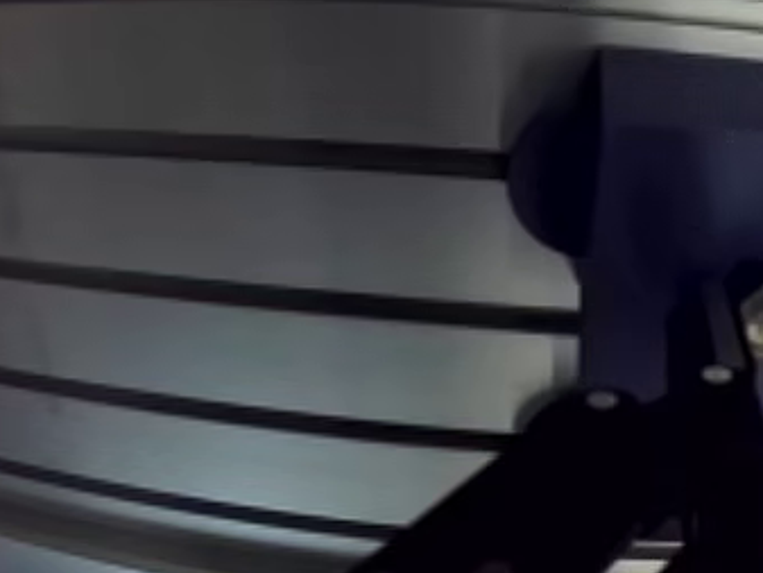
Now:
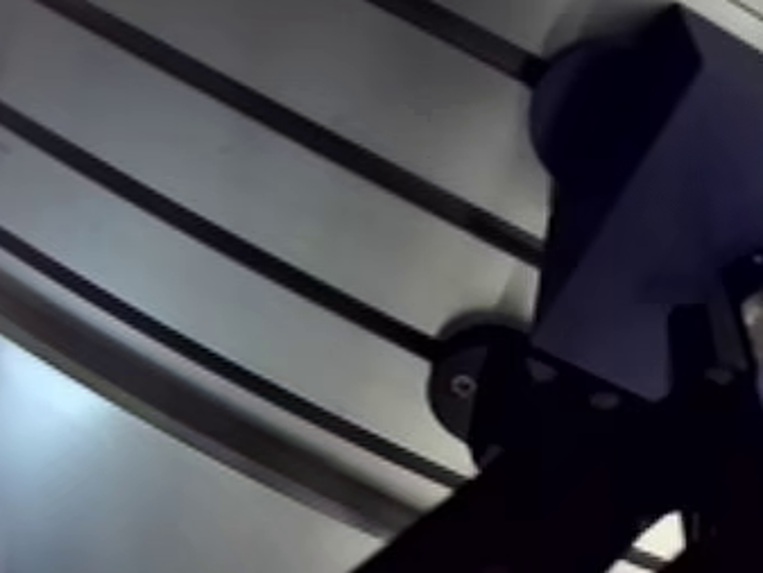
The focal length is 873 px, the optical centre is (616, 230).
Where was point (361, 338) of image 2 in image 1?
[453, 458]
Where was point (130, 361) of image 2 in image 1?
[268, 554]
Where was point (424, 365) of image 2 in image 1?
hidden
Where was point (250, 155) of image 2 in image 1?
[282, 340]
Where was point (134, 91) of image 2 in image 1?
[161, 326]
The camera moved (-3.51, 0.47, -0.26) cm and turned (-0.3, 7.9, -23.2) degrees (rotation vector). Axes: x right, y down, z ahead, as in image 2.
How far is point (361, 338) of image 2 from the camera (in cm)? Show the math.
In image 1: (453, 458)
Lens distortion: too large to triangulate
Depth by eye ≈ 28.2 cm
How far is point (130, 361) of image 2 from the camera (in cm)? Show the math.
In image 1: (268, 554)
Lens distortion: too large to triangulate
Depth by eye ≈ 29.0 cm
